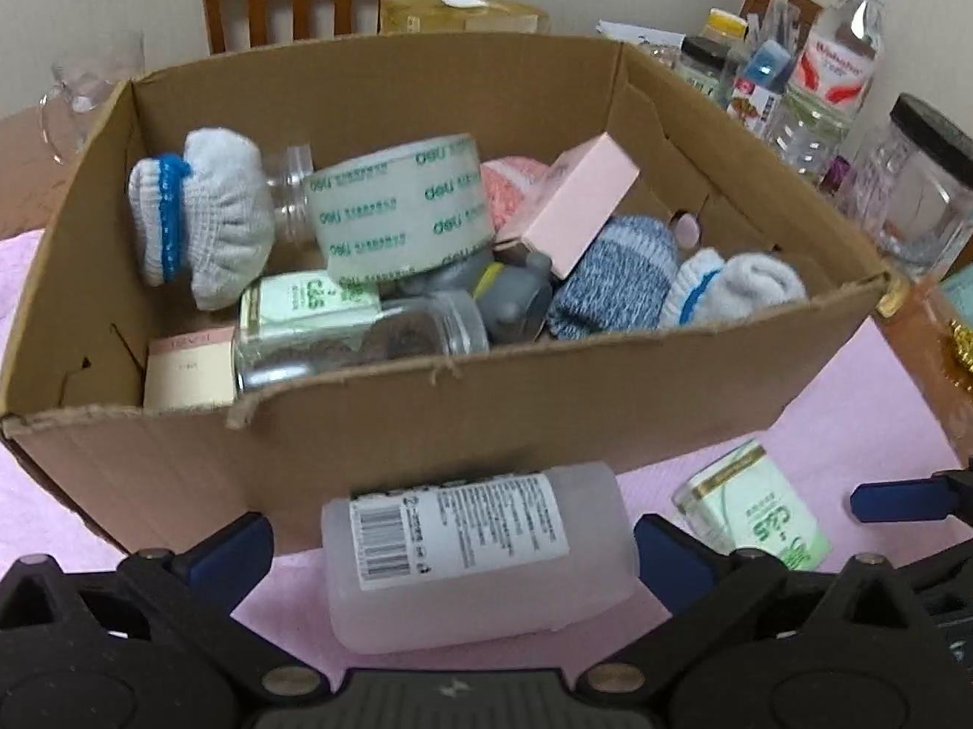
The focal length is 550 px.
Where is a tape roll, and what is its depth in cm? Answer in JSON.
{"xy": [395, 212], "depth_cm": 21.0}
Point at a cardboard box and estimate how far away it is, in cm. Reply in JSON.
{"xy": [165, 479], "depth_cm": 12.0}
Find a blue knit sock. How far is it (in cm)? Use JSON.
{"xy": [617, 289], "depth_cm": 24.0}
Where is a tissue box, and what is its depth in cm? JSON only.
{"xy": [568, 205], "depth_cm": 24.0}
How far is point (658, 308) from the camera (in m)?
0.238
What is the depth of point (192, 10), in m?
0.797
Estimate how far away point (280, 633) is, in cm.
17.2
